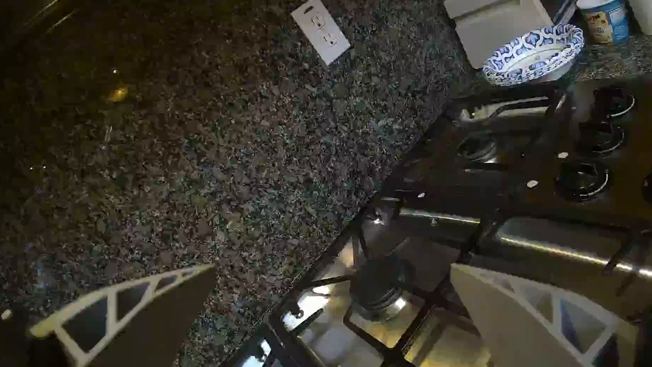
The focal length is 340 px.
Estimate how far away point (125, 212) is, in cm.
47.0
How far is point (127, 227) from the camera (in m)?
0.472
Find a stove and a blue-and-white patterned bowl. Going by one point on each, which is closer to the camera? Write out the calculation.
Stove: pixel (609, 191), depth ≈ 34.2 cm
Blue-and-white patterned bowl: pixel (531, 50), depth ≈ 63.2 cm
Compare the depths: 34.2 < 63.2
Closer: stove
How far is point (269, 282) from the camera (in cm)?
58.7
